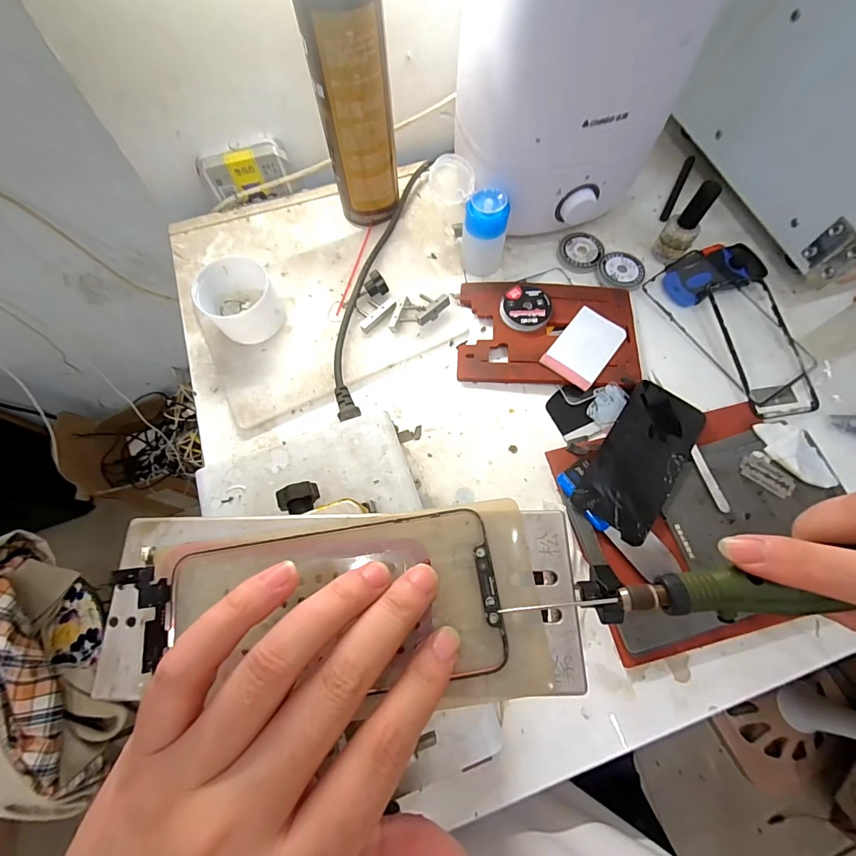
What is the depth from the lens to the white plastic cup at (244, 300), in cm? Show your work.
Opposite edges: (206, 266), (277, 333)
Real span parallel to the image plane ≈ 9.2 cm
Span in pixels = √((277 − 206)² + (333 − 266)²) = 98 px
Focal length ≈ 400 px
Distance = focal length × real span / span in pixels = 400 × 9.2 / 98 = 37.6 cm
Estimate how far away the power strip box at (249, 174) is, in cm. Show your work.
Opposite edges: (202, 178), (287, 157)
Real span parallel to the image plane ≈ 9.5 cm
Span in pixels = √((287 − 202)² + (178 − 157)²) = 88 px
Distance = focal length × real span / span in pixels = 400 × 9.5 / 88 = 43.2 cm
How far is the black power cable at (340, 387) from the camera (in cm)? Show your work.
Opposite edges: (415, 171), (345, 421)
Real span parallel to the image plane ≈ 25.7 cm
Span in pixels = √((415 − 345)² + (421 − 171)²) = 260 px
Distance = focal length × real span / span in pixels = 400 × 25.7 / 260 = 39.5 cm
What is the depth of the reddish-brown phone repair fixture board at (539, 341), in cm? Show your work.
Opposite edges: (457, 347), (638, 351)
Real span parallel to the image plane ≈ 17.4 cm
Span in pixels = √((638 − 457)² + (351 − 347)²) = 181 px
Distance = focal length × real span / span in pixels = 400 × 17.4 / 181 = 38.5 cm
